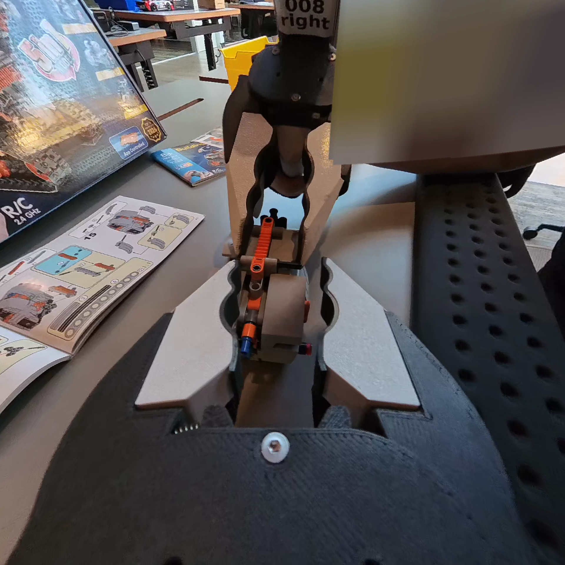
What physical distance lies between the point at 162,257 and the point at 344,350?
21.8 centimetres

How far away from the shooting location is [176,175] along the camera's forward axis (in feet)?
1.138

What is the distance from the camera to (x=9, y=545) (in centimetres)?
11.5

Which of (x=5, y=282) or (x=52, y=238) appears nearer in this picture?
(x=5, y=282)

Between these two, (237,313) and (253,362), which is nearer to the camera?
(237,313)

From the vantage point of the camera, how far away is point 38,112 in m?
0.241

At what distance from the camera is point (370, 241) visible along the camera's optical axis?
261 mm

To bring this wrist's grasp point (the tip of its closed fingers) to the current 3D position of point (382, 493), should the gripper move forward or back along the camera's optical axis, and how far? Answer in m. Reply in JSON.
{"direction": "back", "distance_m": 0.109}

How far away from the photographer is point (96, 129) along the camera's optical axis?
0.939 feet

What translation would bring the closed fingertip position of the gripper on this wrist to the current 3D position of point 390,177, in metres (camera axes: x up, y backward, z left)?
(0.141, -0.198, -0.161)

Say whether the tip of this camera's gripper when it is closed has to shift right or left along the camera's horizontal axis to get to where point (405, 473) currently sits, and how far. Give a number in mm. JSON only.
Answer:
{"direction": "right", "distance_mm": 25}

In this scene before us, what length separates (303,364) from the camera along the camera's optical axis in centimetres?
17.4

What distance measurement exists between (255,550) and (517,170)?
3.845 ft

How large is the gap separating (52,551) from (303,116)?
21.7cm

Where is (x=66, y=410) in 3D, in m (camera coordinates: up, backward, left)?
(-0.082, -0.152, 0.139)

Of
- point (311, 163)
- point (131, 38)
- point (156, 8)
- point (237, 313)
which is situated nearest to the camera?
point (237, 313)

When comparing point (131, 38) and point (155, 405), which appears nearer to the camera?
point (155, 405)

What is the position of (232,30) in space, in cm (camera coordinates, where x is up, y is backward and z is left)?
(415.8, -390.6, 81.7)

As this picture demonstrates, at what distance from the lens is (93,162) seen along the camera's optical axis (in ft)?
0.928

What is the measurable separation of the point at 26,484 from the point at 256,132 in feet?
0.813

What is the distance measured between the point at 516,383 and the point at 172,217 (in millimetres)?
336

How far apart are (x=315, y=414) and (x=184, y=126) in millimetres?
548

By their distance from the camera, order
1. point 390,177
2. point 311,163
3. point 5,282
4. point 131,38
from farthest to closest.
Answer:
point 131,38, point 390,177, point 5,282, point 311,163

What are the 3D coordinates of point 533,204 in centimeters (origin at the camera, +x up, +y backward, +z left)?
(53.1, -161.0, -170.4)

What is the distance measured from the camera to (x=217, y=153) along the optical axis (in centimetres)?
38.7

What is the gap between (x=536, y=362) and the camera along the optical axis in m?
0.156

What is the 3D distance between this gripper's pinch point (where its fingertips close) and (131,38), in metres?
2.263
